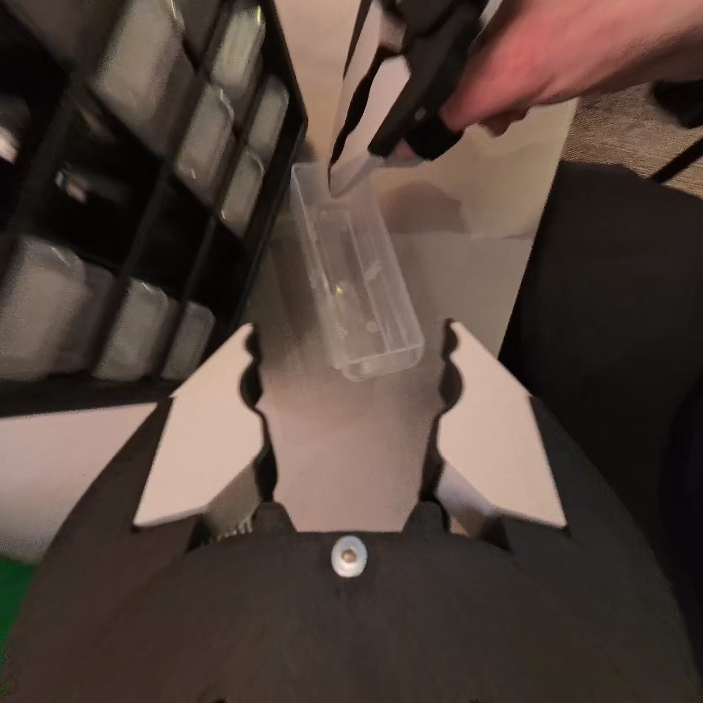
Tell me: pixel (x=533, y=464) or pixel (x=176, y=227), which is nearer the camera? Format: JSON
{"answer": "pixel (x=533, y=464)"}
If I'm looking through this camera, how far away is pixel (x=88, y=375) in centimeters? Format: JSON
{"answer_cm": 14.9}
How far is pixel (x=166, y=268) from where the picture was taken in centimeters? Format: JSON
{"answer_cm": 18.1}
